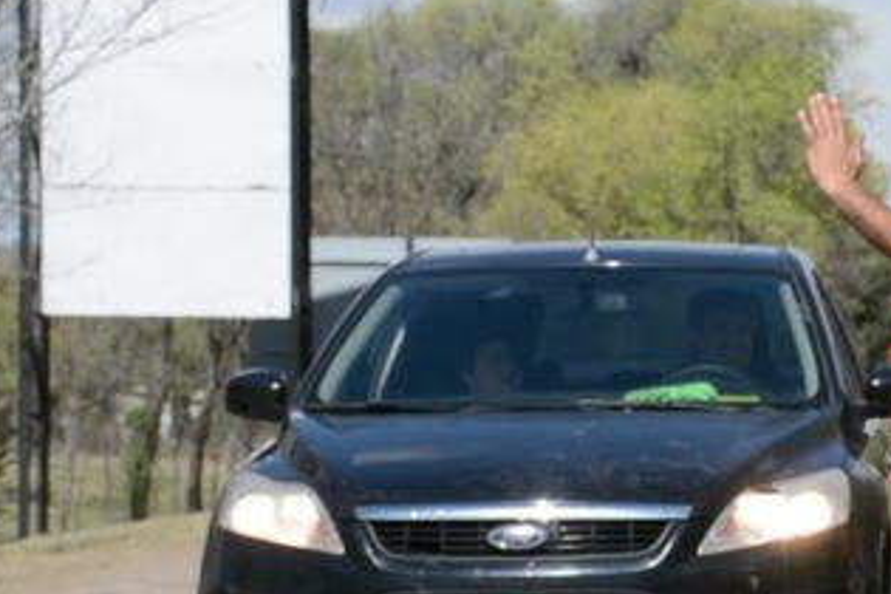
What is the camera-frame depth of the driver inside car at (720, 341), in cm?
982.8
